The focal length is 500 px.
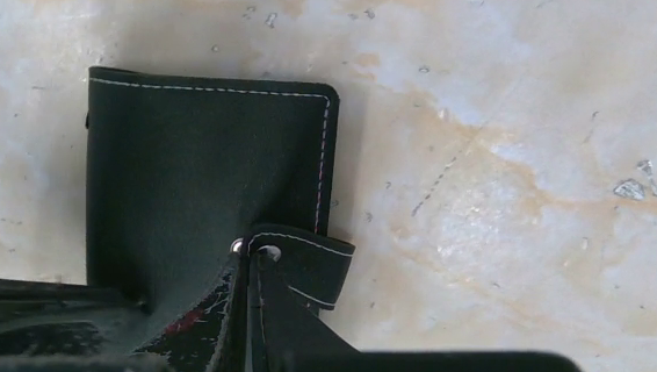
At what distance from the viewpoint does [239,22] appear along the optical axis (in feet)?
0.49

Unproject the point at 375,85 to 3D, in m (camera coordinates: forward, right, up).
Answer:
(0.151, 0.013, 0.029)

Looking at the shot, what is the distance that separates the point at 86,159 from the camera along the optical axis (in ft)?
0.53

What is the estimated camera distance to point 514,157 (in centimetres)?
15.4

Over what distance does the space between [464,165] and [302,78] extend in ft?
0.18

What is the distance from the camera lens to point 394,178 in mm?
158

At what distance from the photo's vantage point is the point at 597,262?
0.527 ft

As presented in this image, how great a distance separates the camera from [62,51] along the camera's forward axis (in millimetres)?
154

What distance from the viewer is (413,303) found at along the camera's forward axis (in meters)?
0.17

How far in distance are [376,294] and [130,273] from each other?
84 mm

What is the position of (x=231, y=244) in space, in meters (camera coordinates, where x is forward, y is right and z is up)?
(0.161, -0.032, -0.019)

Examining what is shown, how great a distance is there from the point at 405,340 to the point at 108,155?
0.382 feet

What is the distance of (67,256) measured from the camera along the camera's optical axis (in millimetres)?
173

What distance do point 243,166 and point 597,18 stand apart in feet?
0.35

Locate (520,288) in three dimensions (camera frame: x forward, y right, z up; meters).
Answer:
(0.165, 0.059, -0.032)

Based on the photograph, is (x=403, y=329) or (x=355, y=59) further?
(x=403, y=329)

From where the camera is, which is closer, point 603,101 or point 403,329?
point 603,101

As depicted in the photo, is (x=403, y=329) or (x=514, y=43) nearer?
(x=514, y=43)

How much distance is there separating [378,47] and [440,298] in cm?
8.1

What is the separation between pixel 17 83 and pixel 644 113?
0.19 m

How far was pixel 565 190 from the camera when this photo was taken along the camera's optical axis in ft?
0.51
